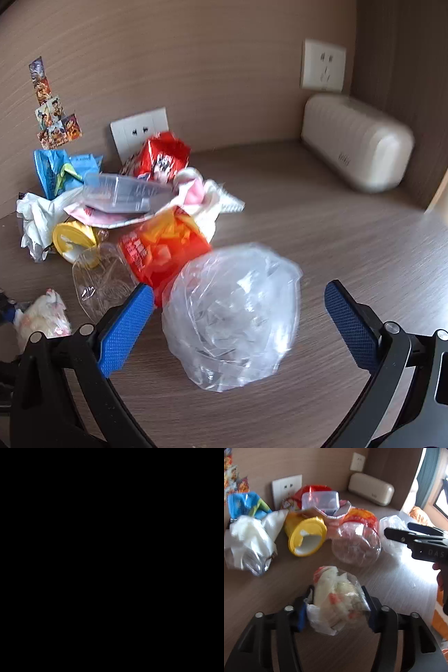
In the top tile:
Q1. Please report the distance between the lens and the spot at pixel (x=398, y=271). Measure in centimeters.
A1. 14.9 centimeters

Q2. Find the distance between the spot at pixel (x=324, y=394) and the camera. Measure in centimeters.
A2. 9.4 centimeters

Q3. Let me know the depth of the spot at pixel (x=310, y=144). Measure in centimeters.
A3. 30.4 centimeters

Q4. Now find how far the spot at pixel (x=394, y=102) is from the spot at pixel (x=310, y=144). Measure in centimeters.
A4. 16.5 centimeters

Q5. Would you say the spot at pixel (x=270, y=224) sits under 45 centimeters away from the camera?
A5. yes

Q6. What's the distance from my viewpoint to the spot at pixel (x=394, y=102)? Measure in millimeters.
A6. 199 millimeters

